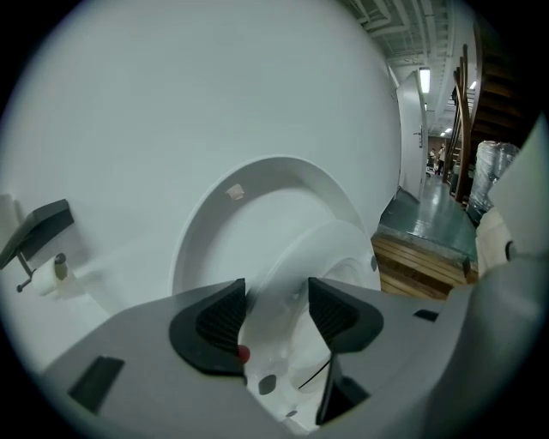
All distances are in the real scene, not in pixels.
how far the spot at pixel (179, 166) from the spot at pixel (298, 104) Approx. 252 millimetres.
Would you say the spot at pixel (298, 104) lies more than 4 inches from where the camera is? Yep.
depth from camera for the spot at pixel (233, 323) Approx. 67 millimetres.
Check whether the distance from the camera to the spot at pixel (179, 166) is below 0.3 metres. Yep.
